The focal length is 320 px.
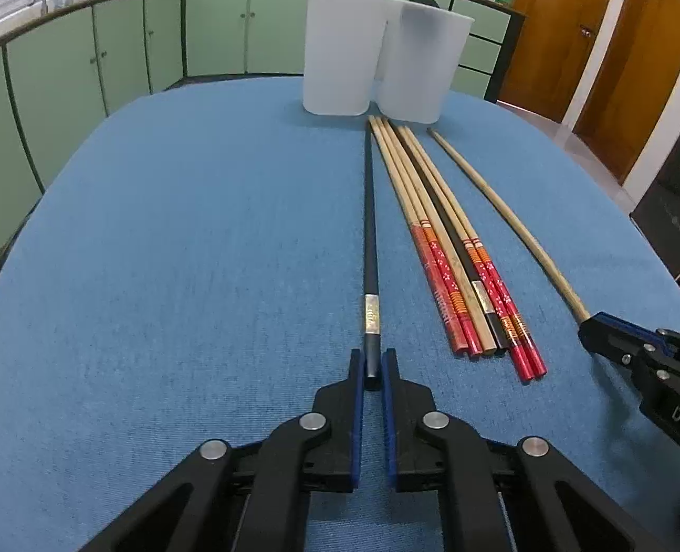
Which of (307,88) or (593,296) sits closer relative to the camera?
(593,296)

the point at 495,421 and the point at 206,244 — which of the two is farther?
the point at 206,244

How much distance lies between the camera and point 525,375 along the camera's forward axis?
125 millimetres

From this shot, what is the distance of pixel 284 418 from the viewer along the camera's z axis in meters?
0.112

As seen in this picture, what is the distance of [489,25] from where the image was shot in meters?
1.322

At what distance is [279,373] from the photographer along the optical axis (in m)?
0.123

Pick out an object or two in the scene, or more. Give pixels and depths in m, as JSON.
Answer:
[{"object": "blue bench", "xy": [188, 259], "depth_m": 0.155}]

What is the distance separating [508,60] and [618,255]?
1.998 m

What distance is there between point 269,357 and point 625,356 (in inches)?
6.67

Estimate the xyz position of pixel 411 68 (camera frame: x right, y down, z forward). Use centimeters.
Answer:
(6.0, -18.7, 24.1)

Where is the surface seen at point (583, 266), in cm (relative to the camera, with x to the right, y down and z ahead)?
(17.2, -0.6, 18.2)

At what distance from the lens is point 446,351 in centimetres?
13.5

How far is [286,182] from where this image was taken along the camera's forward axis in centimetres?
20.3

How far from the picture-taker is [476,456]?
0.197 ft

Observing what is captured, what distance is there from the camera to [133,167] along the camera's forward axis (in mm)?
208

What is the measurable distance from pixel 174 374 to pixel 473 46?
212.7cm

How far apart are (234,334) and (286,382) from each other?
3.1cm

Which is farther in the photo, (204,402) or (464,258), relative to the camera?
(464,258)
